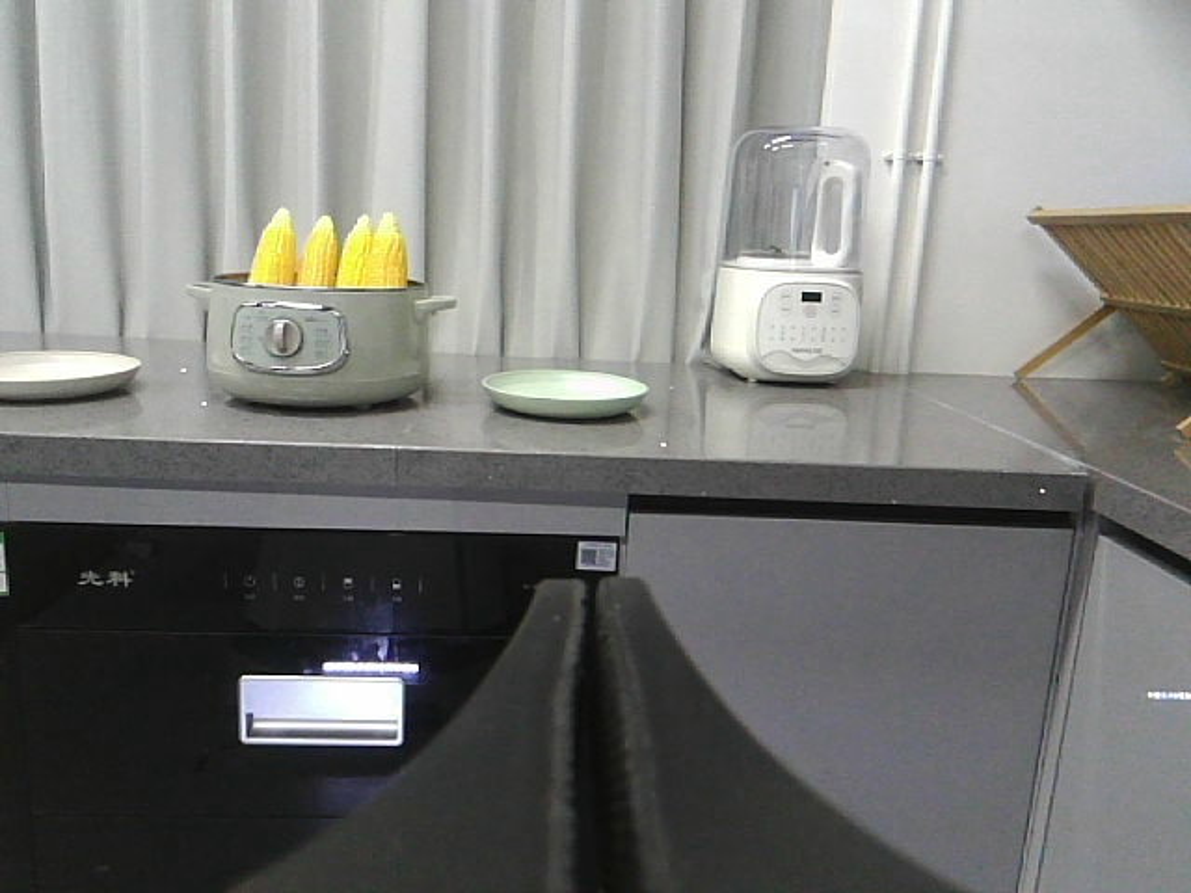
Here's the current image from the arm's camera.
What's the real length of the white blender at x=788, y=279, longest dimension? 35.9 centimeters
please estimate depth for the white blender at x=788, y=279 129.1 centimeters
